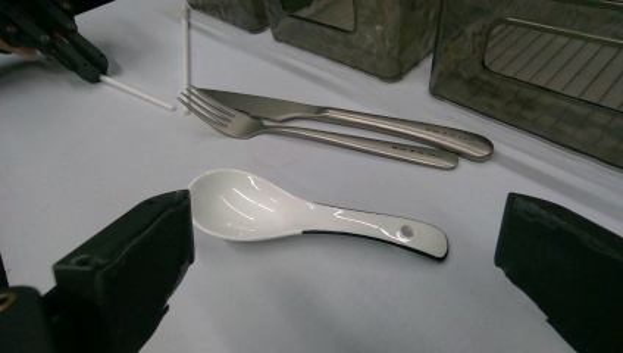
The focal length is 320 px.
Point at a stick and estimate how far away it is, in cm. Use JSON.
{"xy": [105, 78], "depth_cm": 31.7}
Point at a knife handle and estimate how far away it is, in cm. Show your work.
Pixel: (470, 144)
Endpoints: (326, 108), (491, 151)
Apparent span = √((491 − 326)² + (151 − 108)²) = 171 px
True span ≈ 10.7 cm
Distance = focal length × true span ÷ apparent span = 320 × 10.7 ÷ 171 = 20.0 cm
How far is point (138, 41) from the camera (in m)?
0.374
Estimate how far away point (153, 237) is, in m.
0.066
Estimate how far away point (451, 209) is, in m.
0.164
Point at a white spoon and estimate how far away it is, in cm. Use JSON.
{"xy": [246, 211], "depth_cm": 17.7}
